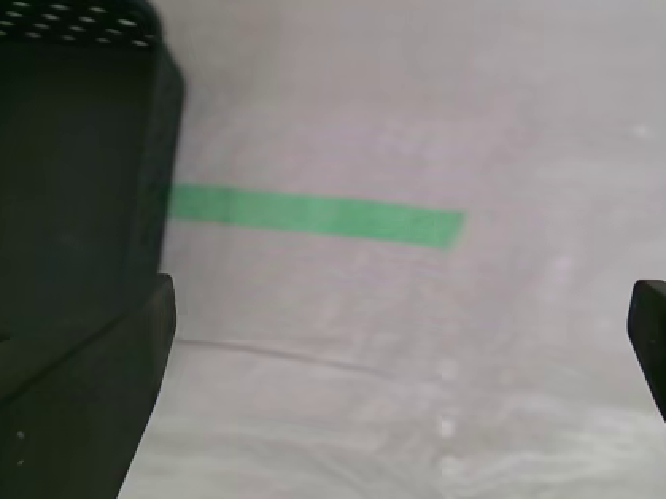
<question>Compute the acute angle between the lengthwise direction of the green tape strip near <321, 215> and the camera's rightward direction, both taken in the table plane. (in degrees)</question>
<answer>6</answer>
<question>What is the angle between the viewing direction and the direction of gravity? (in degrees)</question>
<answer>6</answer>
